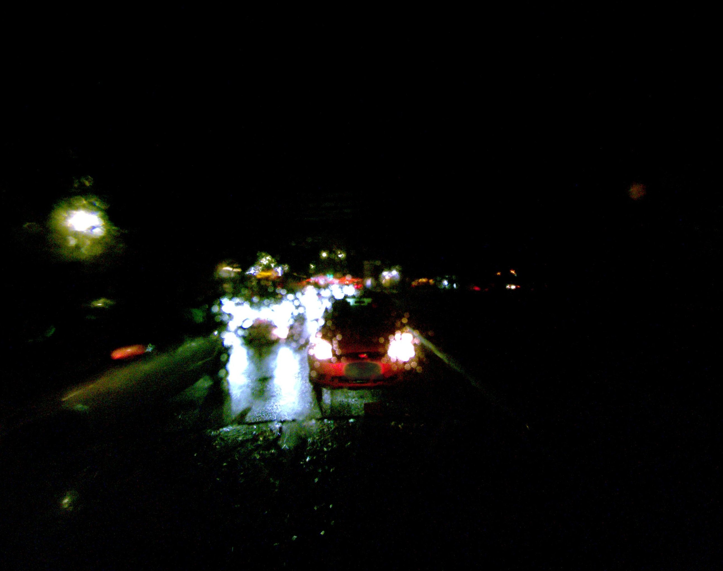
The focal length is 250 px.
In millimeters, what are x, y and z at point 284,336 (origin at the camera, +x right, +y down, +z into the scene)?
(-2575, 1594, 8330)

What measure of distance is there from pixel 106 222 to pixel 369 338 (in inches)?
663

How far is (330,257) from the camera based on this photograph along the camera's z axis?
79828 millimetres

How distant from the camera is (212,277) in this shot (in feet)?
67.8

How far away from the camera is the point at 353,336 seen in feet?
13.0

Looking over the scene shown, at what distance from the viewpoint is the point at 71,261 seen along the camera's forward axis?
10.5m

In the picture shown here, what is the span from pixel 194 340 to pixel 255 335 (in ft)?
14.8

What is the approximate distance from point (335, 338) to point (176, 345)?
2.10 metres

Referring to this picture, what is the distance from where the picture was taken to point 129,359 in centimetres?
273

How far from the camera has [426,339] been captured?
6949mm

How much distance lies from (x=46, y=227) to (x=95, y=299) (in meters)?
3.32

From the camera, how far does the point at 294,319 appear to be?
363 inches

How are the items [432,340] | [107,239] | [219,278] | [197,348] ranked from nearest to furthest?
1. [197,348]
2. [432,340]
3. [107,239]
4. [219,278]

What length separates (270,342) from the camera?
316 inches

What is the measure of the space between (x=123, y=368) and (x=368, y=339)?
276 centimetres

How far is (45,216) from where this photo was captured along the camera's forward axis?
9.61 metres

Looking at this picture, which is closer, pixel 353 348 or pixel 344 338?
pixel 353 348

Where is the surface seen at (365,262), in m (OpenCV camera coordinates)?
(0.46, -4.22, 41.84)

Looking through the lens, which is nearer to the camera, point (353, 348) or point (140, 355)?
point (140, 355)

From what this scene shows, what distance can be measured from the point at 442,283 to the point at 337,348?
63.1 meters

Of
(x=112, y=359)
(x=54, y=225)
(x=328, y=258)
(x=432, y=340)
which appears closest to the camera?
(x=112, y=359)

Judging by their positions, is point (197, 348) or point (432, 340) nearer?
point (197, 348)

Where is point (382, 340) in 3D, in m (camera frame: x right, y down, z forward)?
(0.31, 0.80, 3.92)
